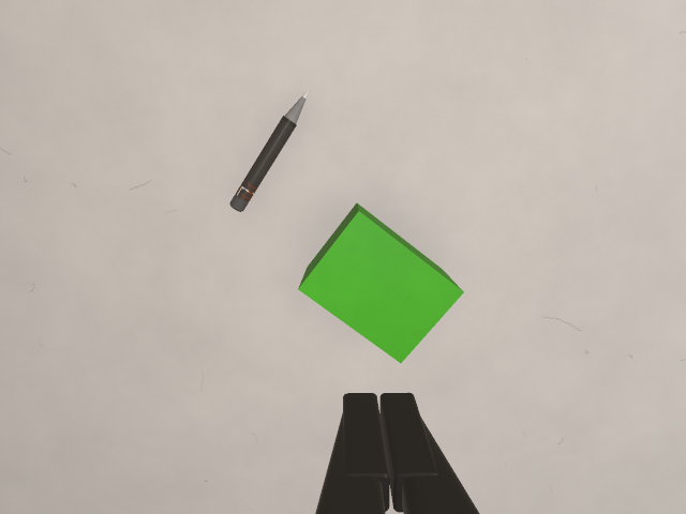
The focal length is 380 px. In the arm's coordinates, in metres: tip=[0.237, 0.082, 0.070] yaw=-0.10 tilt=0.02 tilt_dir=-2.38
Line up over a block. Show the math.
Block: at (378, 284)
Going straight down, the gripper lands at: (363, 294)
Gap right in the picture ~ 0.008 m
Gap up in the picture ~ 0.006 m
Picture right, in the arm's axes = (cos(yaw), sin(yaw)) = (cos(-0.10), sin(-0.10)) = (0.995, -0.100)
Picture up, in the arm's axes = (-sin(yaw), cos(yaw)) = (0.100, 0.995)
Move = gap right * picture right + gap up * picture up = 0.008 * (0.995, -0.100) + 0.006 * (0.100, 0.995) = (0.009, 0.005) m
New position = tip + move = (0.237, 0.082) + (0.009, 0.005) = (0.246, 0.087) m
Length of the move = sqrt(0.009**2 + 0.005**2) = 0.010 m
Lined up already (within 0.02 m)? 0.010 < 0.02, so yes
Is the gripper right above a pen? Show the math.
Pen: at (267, 156)
Going straight down, the gripper lands at: (363, 294)
Gap right in the picture ~ -0.057 m
Gap up in the picture ~ 0.076 m
Picture right, in the arm's axes = (cos(yaw), sin(yaw)) = (cos(-0.10), sin(-0.10)) = (0.995, -0.100)
Picture up, in the arm's axes = (-sin(yaw), cos(yaw)) = (0.100, 0.995)
Move = gap right * picture right + gap up * picture up = -0.057 * (0.995, -0.100) + 0.076 * (0.100, 0.995) = (-0.049, 0.081) m
New position = tip + move = (0.237, 0.082) + (-0.049, 0.081) = (0.188, 0.163) m
Length of the move = sqrt((-0.049)**2 + 0.081**2) = 0.095 m
Lined up (within 0.02 m)? 0.095 >= 0.02, so no
